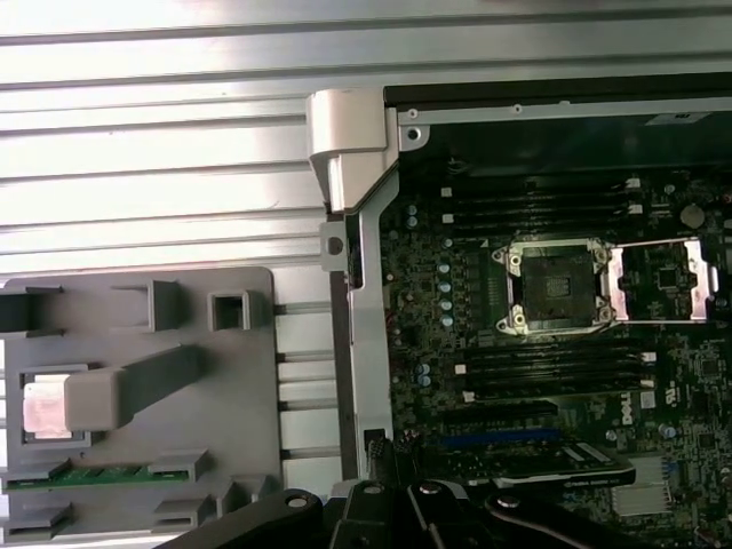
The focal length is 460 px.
range to the spot at pixel (x=153, y=174): 37.7 cm
distance between the spot at pixel (x=477, y=55) and the spot at pixel (x=37, y=87): 37.3 cm
camera depth of the spot at pixel (x=610, y=315): 35.6 cm
